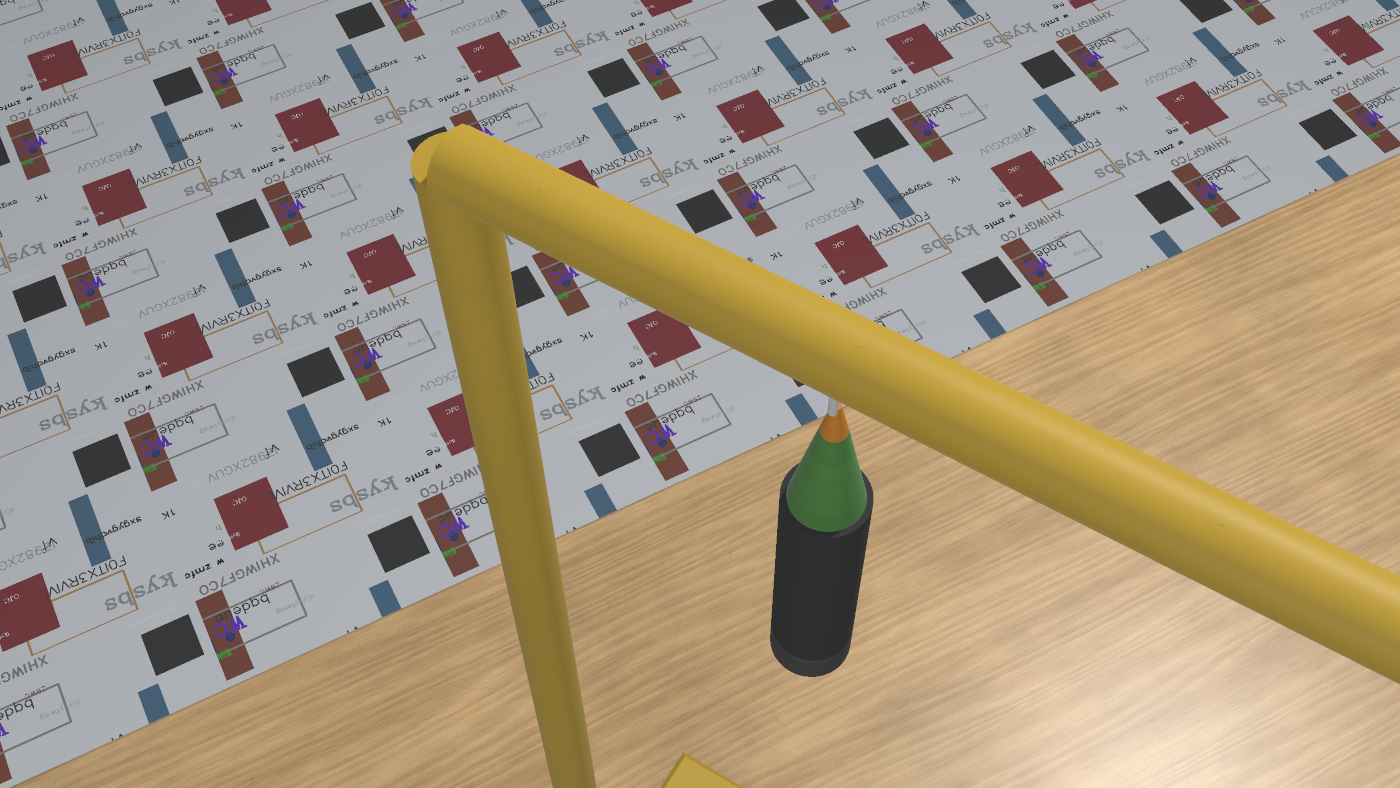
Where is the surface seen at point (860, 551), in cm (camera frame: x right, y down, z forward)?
(2.7, 2.7, 28.6)

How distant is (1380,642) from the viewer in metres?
0.214

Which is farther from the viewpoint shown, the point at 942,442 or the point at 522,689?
the point at 522,689

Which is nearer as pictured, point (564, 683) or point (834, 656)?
point (834, 656)

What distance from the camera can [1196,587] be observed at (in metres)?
0.732

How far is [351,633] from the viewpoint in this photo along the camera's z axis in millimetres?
723

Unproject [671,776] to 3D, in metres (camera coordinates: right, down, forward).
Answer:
(-0.011, 0.154, 0.675)

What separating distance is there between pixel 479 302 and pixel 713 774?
426 millimetres

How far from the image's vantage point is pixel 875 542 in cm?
74.5

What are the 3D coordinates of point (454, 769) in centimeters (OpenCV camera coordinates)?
(-10.1, 15.4, 68.9)

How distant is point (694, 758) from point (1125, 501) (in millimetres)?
479

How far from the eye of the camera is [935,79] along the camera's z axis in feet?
6.637

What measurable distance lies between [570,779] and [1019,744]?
277 mm

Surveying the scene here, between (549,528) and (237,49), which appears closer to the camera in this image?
(549,528)

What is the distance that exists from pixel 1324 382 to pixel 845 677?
0.906 feet

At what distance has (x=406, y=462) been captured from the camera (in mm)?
1734

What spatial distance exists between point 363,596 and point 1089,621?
1057 millimetres

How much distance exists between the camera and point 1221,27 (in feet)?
6.783

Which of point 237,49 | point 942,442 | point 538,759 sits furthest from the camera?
point 237,49

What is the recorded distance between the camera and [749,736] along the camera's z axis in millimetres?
696

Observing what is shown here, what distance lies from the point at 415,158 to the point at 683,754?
0.456 metres

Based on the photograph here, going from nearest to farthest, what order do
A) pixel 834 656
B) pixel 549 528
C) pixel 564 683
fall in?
pixel 834 656, pixel 549 528, pixel 564 683

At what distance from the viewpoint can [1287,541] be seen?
0.219 meters
